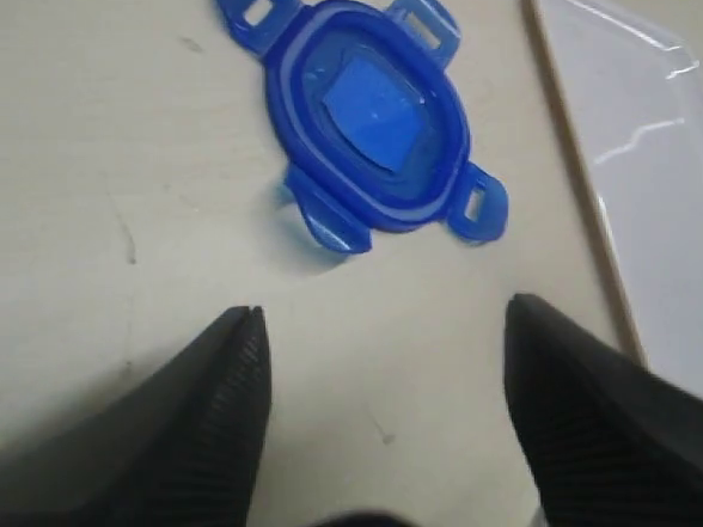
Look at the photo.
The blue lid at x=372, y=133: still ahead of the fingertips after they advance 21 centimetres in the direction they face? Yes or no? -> no
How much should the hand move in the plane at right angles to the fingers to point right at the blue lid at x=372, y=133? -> left by 0.5 centimetres, then up by 2.5 centimetres
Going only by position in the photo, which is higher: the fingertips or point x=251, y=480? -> the fingertips
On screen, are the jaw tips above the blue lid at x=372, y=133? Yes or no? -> no
